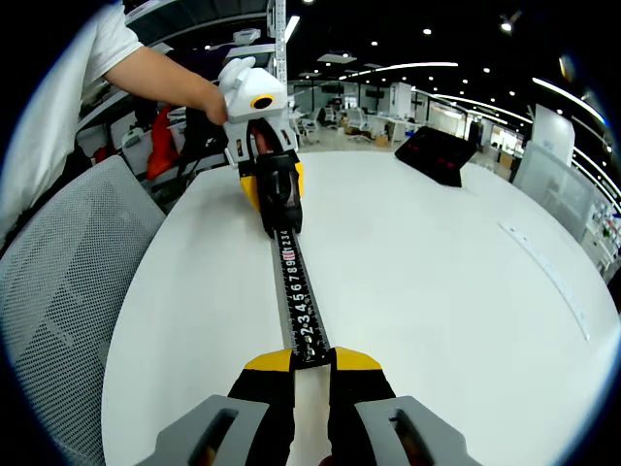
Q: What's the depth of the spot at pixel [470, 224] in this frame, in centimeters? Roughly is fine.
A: ~26 centimeters
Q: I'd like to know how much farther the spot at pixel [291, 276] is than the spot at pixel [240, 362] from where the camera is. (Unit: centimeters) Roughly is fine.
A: ~5 centimeters
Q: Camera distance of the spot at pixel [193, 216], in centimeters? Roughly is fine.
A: ~29 centimeters
